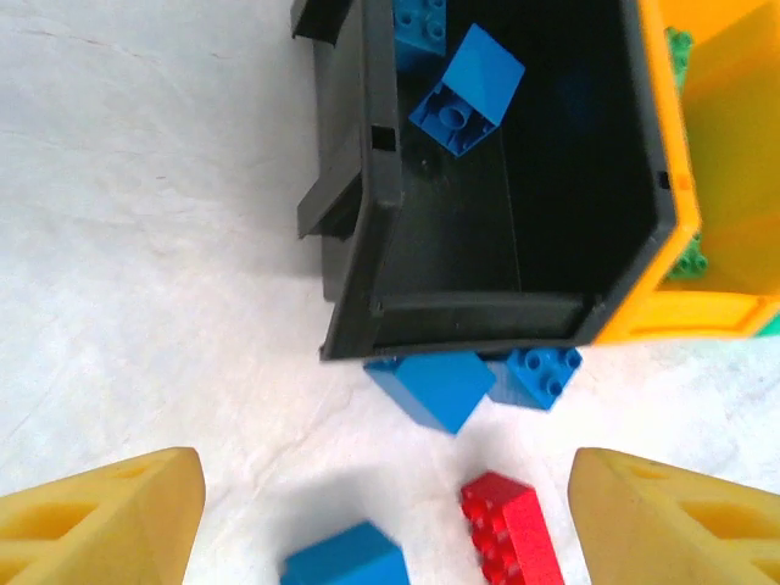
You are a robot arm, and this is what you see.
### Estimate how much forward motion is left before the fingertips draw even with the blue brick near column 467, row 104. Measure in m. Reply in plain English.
Measured along the approach axis, the fingertips are short of the blue brick near column 467, row 104 by 0.152 meters.

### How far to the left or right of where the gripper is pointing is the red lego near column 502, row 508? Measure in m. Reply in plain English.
The lateral shift required before the jaws line up with the red lego near column 502, row 508 is 0.050 meters to the right.

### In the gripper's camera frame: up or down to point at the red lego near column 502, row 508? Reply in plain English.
To point right at the red lego near column 502, row 508, the image-frame shift for the gripper is down.

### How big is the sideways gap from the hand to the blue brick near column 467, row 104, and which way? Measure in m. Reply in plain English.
With respect to the gripper tips, the lateral displacement of the blue brick near column 467, row 104 is 0.036 meters to the right.

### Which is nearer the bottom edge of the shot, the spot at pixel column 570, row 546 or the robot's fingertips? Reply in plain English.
The spot at pixel column 570, row 546 is nearer the bottom of the shot than the robot's fingertips.

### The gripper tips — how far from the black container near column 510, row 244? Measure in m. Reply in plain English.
The gap between the jaw tips and the black container near column 510, row 244 is about 0.166 meters.

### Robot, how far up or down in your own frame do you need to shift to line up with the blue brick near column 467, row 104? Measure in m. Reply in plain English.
According to the wrist camera, the blue brick near column 467, row 104 sits relative to the claw's center line at 0.056 meters up.

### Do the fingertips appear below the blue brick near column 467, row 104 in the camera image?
Yes.

